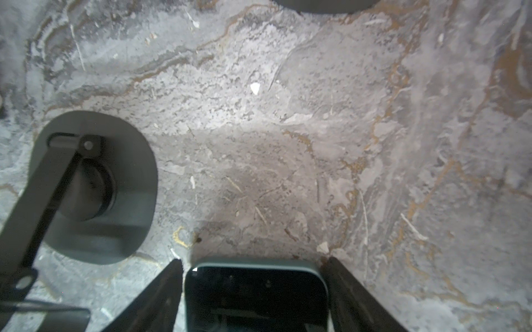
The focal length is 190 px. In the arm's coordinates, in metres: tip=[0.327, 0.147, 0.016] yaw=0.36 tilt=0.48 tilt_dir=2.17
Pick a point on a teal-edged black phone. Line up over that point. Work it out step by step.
Teal-edged black phone: pixel (256, 296)
Where the gripper would land: (250, 268)
Error right in the picture: about 0.003 m
Error up in the picture: about -0.011 m
Picture right, in the arm's axes = (cos(yaw), sin(yaw)) = (cos(0.36), sin(0.36)) = (0.936, 0.352)
Picture up, in the arm's axes = (-sin(yaw), cos(yaw)) = (-0.352, 0.936)
Move = error right * picture right + error up * picture up = 0.003 * (0.936, 0.352) + (-0.011) * (-0.352, 0.936) = (0.007, -0.009) m
Goal = tip + move = (0.327, 0.147) + (0.007, -0.009) = (0.334, 0.138) m
Length of the move = sqrt(0.007^2 + (-0.009)^2) = 0.011 m
Already lined up (within 0.02 m)? 0.011 < 0.02, so yes
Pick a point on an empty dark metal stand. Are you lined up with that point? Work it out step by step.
Empty dark metal stand: pixel (135, 161)
Where the gripper would land: (250, 268)
Error right in the picture: about -0.067 m
Error up in the picture: about 0.052 m
Picture right, in the arm's axes = (cos(yaw), sin(yaw)) = (cos(0.36), sin(0.36)) = (0.936, 0.352)
Picture up, in the arm's axes = (-sin(yaw), cos(yaw)) = (-0.352, 0.936)
Move = error right * picture right + error up * picture up = -0.067 * (0.936, 0.352) + 0.052 * (-0.352, 0.936) = (-0.081, 0.025) m
Goal = tip + move = (0.327, 0.147) + (-0.081, 0.025) = (0.246, 0.172) m
Length of the move = sqrt((-0.081)^2 + 0.025^2) = 0.085 m
Lined up (within 0.02 m)? 0.085 >= 0.02, so no
